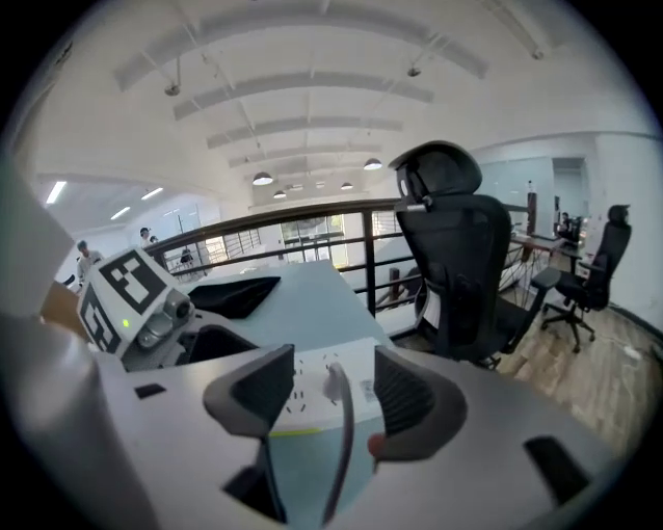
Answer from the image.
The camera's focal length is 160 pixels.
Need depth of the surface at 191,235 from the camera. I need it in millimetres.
Around 735 millimetres.

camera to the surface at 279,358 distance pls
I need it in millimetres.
Around 75 millimetres.

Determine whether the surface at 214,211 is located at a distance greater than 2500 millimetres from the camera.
Yes.

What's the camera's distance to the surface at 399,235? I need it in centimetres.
Around 99.3 centimetres.

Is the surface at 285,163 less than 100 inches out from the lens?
No.

